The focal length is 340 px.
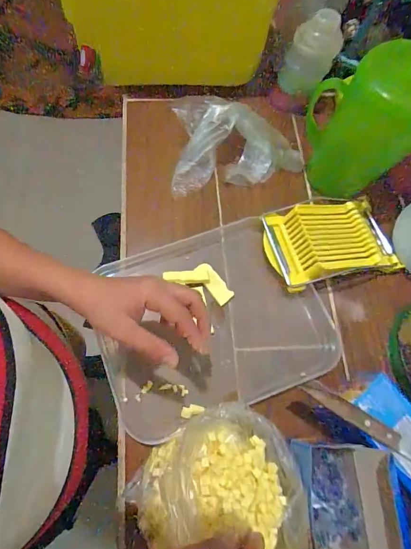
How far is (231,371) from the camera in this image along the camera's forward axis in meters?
0.47

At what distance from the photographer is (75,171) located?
52.7 centimetres

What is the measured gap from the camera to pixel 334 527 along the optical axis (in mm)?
380

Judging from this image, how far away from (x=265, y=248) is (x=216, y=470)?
11.56 inches

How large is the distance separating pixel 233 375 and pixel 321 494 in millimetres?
155

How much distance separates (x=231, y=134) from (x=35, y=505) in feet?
1.73

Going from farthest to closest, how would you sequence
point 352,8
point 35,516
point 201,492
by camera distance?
point 352,8, point 201,492, point 35,516

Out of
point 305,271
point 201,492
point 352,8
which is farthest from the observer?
point 352,8

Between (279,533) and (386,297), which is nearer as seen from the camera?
(279,533)

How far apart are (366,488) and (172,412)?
29.5cm

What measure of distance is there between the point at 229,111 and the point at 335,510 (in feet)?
1.71

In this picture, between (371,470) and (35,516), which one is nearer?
(35,516)

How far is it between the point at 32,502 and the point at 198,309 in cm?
23.4

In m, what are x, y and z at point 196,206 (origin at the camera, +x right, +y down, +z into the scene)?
(-0.018, -0.112, 0.546)

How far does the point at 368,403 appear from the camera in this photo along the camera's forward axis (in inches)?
15.73

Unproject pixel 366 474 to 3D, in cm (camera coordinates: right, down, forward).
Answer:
(21.9, 27.7, 51.5)

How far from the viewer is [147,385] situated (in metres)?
0.45

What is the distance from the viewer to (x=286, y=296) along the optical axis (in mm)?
516

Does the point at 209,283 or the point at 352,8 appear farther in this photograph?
the point at 352,8

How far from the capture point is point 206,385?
45.6 centimetres

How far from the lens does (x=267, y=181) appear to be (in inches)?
22.71

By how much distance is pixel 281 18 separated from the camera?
683 millimetres

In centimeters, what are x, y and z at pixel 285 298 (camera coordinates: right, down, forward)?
(11.3, 3.3, 51.7)
